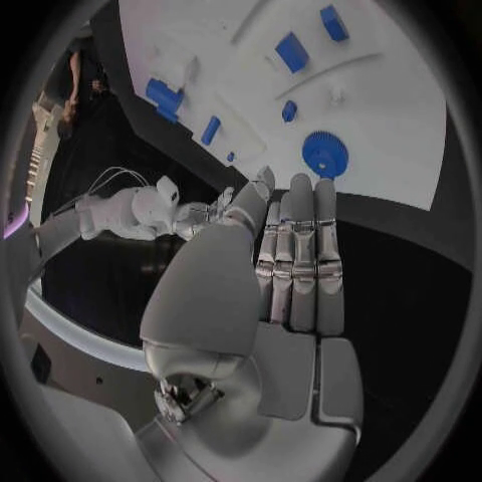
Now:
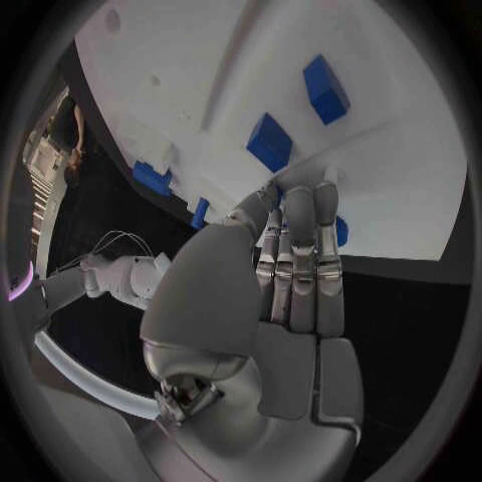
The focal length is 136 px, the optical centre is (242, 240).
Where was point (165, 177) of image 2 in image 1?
[178, 95]
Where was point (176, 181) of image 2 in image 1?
[187, 103]
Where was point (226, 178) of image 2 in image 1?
[242, 94]
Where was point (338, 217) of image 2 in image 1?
[341, 141]
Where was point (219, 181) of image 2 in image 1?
[234, 98]
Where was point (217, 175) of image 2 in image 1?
[234, 91]
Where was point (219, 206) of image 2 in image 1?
[229, 127]
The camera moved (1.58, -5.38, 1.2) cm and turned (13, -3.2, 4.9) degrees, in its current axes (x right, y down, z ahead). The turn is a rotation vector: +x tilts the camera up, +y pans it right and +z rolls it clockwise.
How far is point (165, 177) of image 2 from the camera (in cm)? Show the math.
Match in image 1: (178, 95)
Lens distortion: too large to triangulate
Depth ~ 18.3 cm
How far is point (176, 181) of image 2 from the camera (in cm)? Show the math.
Match in image 1: (187, 103)
Lens distortion: too large to triangulate
Depth ~ 21.3 cm
